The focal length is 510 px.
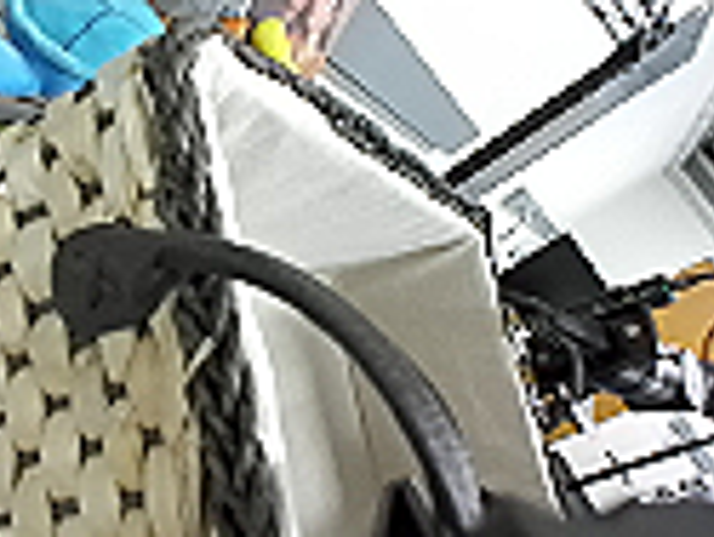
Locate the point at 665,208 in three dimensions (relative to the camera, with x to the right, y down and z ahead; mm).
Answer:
(2228, -432, 3826)

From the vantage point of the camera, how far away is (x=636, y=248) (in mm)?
3838

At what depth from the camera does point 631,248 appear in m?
3.847

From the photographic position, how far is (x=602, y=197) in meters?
3.682

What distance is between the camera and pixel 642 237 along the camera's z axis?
3.837 meters

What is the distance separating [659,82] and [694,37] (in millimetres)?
310

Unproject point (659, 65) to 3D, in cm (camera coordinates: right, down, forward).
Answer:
(102.9, -69.1, 181.2)

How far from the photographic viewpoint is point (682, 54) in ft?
5.864

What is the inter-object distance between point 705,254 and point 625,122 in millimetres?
2010

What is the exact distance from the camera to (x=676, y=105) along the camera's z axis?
242.1 cm

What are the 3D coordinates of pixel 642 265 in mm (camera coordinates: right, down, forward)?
(2072, -18, 3827)

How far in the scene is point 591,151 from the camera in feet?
8.062

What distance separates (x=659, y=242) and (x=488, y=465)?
3.976 meters

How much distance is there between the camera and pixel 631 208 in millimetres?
3884

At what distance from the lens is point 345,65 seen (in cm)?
106.4
